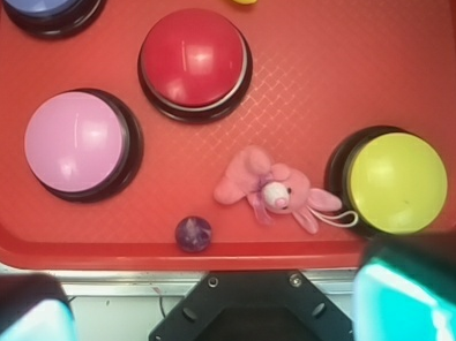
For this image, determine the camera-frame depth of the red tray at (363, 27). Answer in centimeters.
30.4 centimeters.
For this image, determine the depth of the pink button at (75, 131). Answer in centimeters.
25.8 centimeters.
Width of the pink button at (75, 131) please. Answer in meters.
0.069 meters.
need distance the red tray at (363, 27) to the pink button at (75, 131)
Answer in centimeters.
23.6 centimeters.
